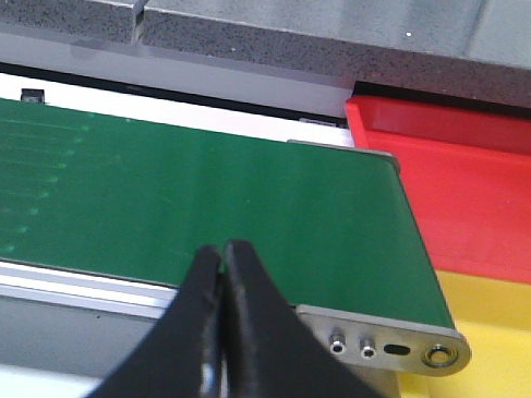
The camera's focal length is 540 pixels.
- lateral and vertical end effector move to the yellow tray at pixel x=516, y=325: 18.0 centimetres to the right / 15.7 centimetres down
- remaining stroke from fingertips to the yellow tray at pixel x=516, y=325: 17.9 centimetres
